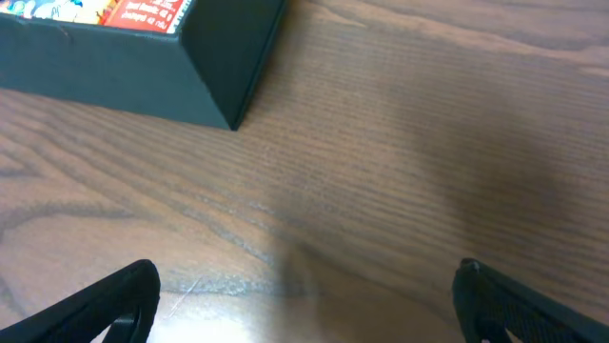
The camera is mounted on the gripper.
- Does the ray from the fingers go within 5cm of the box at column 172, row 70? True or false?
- false
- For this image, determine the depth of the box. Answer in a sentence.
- The z-distance from the camera to the box is 15.1cm.
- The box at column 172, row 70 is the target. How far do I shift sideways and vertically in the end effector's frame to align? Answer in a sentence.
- The in-plane displacement from the gripper axis to the box at column 172, row 70 amounts to 6.4cm to the left and 5.3cm up.
